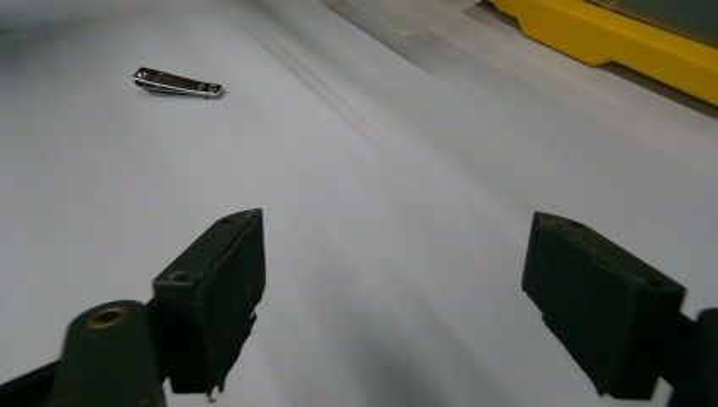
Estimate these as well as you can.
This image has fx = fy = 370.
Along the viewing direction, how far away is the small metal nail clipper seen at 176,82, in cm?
23.1
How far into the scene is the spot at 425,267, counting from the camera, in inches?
5.9
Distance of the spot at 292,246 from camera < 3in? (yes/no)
No.
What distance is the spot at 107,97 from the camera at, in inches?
9.6
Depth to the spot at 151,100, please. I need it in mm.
236
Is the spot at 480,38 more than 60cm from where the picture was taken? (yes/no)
No.
